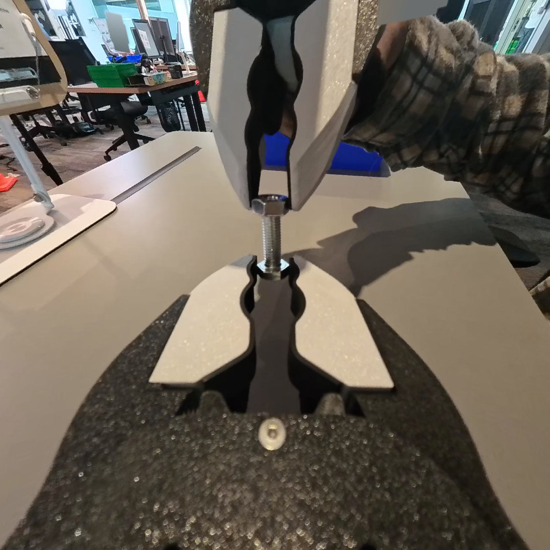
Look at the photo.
depth of the point at [268, 53]: 111mm
depth difference (the point at [400, 54] farther than the point at [337, 383]): 104mm
nearer to lens (the point at [17, 262] / the point at [328, 71]): the point at [328, 71]
closer to viewer the point at [244, 289] vs the point at [537, 287]: the point at [244, 289]
